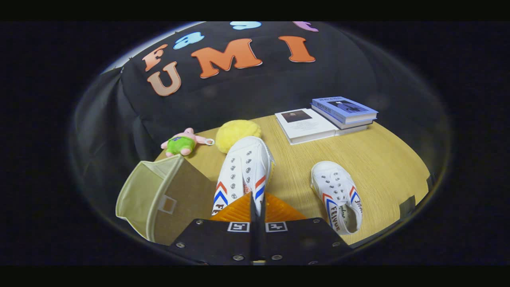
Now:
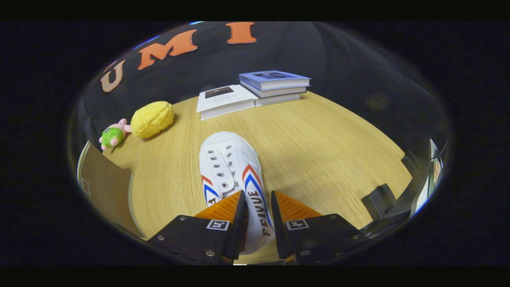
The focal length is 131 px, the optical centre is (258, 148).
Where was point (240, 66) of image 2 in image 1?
[306, 88]
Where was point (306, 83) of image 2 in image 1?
[375, 116]
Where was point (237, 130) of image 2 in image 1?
[329, 157]
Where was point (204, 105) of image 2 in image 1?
[293, 131]
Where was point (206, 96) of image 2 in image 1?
[287, 120]
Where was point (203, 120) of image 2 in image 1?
[293, 145]
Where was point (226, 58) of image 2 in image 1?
[293, 80]
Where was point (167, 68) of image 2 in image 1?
[234, 82]
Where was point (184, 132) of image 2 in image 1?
[277, 153]
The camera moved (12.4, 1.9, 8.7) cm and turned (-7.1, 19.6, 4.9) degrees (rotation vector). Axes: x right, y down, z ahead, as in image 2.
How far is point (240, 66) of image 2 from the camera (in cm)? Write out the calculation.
Same point in image 1: (306, 88)
Lens distortion: too large to triangulate
Depth by eye ≈ 60.7 cm
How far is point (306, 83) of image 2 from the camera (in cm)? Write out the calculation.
Same point in image 1: (375, 116)
Lens distortion: too large to triangulate
Depth by eye ≈ 36.3 cm
